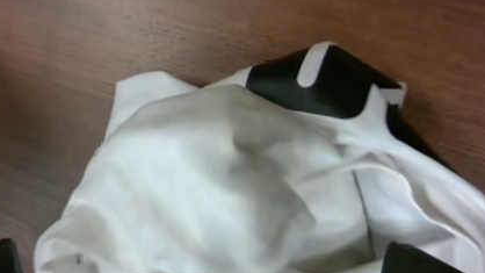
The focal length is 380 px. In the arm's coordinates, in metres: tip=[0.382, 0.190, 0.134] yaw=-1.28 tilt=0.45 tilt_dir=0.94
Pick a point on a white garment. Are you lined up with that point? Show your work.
White garment: at (245, 199)
Where the gripper would land: (276, 159)
Gap right in the image ≈ -0.005 m
Gap up in the image ≈ -0.005 m
Image right, in the arm's axes = (cos(yaw), sin(yaw)) = (cos(-1.28), sin(-1.28)) = (0.287, -0.958)
Image up, in the arm's axes = (-sin(yaw), cos(yaw)) = (0.958, 0.287)
Move = gap right * image right + gap up * image up = -0.005 * (0.287, -0.958) + (-0.005) * (0.958, 0.287) = (-0.006, 0.003) m
Goal = tip + move = (0.382, 0.190) + (-0.006, 0.003) = (0.376, 0.193) m
Distance to move = sqrt((-0.006)^2 + 0.003^2) = 0.007 m
Lined up (within 0.02 m)? 0.007 < 0.02, so yes
